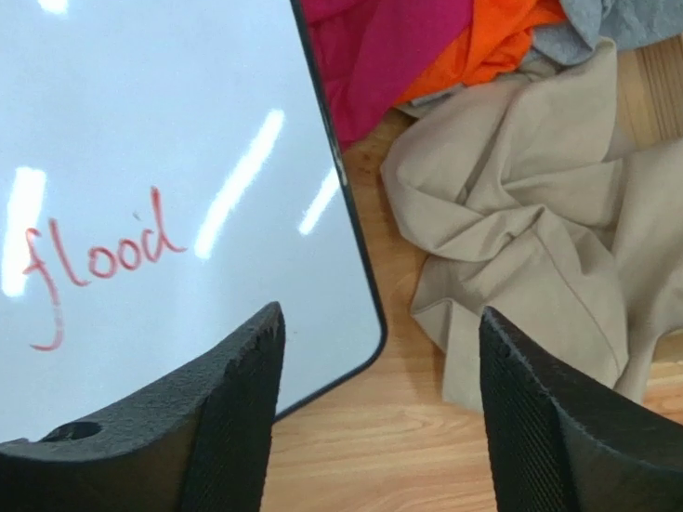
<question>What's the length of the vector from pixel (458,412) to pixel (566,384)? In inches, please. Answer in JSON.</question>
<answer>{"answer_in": 14.0}</answer>
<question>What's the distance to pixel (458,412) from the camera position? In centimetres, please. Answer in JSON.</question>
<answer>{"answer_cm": 43.4}</answer>
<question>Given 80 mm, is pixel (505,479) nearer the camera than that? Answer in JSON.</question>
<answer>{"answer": false}</answer>
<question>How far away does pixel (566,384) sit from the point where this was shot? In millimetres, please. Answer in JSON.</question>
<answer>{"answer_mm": 95}</answer>
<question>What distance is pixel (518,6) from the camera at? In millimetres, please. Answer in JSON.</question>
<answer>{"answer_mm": 385}</answer>
